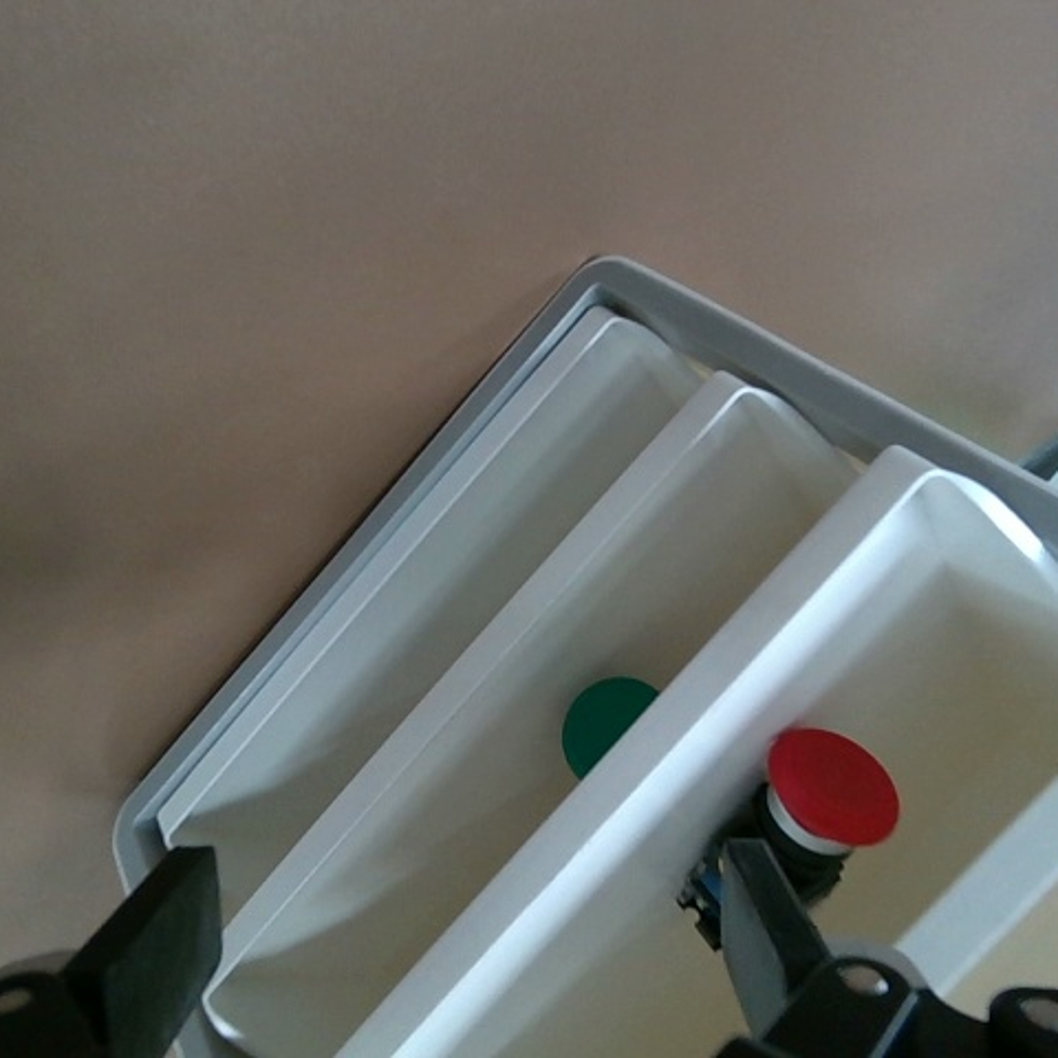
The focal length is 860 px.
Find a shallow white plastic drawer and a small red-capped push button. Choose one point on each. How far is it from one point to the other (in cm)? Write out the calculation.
Shallow white plastic drawer: pixel (613, 384), depth: about 29.8 cm
Small red-capped push button: pixel (827, 783), depth: about 24.2 cm
Offset in the image plane: about 13.5 cm
Depth offset = 29.8 - 24.2 = 5.6 cm
Total distance = sqrt(offset in the image plane^2 + depth offset^2) = sqrt(13.5^2 + 5.6^2) = 14.6 cm
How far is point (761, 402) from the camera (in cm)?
24.4
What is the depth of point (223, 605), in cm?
30.3
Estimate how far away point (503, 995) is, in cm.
23.6
